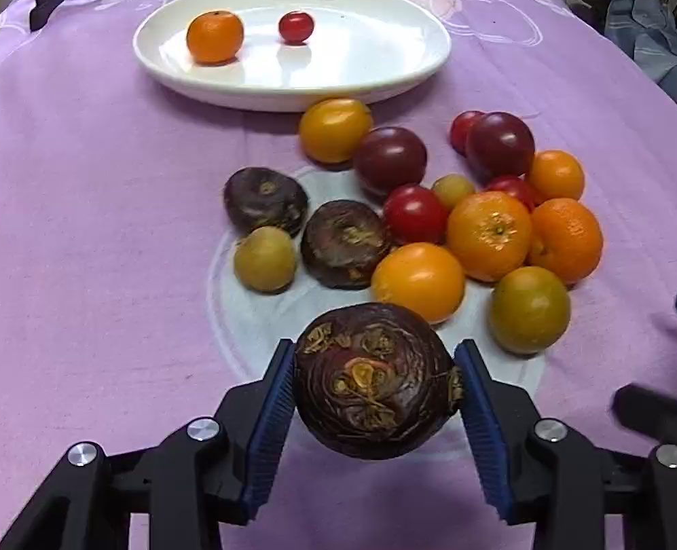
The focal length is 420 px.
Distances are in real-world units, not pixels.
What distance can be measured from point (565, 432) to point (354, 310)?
0.065 metres

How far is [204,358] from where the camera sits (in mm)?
167

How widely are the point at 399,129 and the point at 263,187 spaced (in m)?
0.077

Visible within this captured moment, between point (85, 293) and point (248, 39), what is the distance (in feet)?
0.851

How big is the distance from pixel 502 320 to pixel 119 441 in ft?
0.548

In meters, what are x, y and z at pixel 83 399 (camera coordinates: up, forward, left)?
(-0.054, 0.149, 0.110)

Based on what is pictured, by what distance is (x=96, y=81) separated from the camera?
10.74 inches

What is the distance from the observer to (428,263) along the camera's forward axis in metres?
0.169

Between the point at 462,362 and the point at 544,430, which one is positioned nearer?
the point at 544,430

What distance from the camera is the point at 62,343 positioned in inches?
6.34

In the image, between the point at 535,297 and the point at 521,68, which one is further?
the point at 521,68

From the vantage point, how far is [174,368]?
0.533 ft

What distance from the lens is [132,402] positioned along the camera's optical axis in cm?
15.2

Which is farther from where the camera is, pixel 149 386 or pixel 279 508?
pixel 149 386

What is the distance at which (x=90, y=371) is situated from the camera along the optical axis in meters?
0.156

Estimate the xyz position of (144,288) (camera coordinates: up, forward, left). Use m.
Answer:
(-0.008, 0.181, 0.091)

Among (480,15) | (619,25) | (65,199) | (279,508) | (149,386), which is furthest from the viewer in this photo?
(619,25)

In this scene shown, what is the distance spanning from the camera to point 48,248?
0.613 feet

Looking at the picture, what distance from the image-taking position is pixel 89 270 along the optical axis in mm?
183

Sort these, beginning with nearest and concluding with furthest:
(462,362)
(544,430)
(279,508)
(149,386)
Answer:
(544,430), (462,362), (279,508), (149,386)

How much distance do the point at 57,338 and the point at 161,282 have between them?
0.060m

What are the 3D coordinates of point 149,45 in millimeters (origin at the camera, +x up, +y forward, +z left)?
(178, 271, 155)

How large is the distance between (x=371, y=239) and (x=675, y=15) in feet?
5.589
